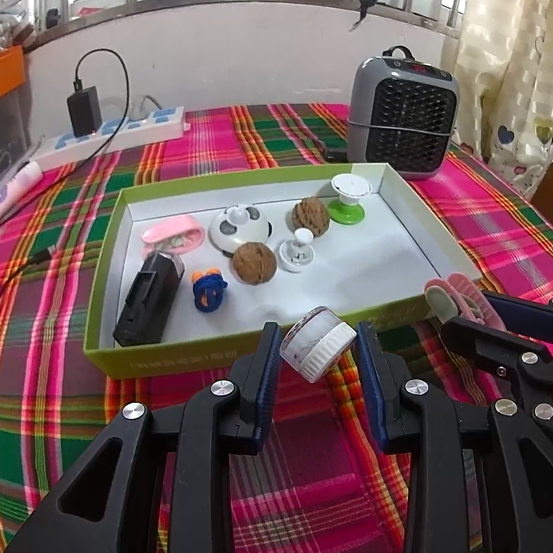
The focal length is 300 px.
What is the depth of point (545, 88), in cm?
50.9
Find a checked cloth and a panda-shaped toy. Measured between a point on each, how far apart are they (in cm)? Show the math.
Checked cloth: pixel (319, 490), depth: about 11.1 cm
Panda-shaped toy: pixel (240, 225), depth: about 20.8 cm
Difference across the image: about 14.5 cm
Depth difference = 20.8 - 11.1 = 9.7 cm
Distance = sqrt(difference across the image^2 + depth difference^2) = sqrt(14.5^2 + 9.7^2) = 17.4 cm
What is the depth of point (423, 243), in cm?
23.5
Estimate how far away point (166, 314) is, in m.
0.160
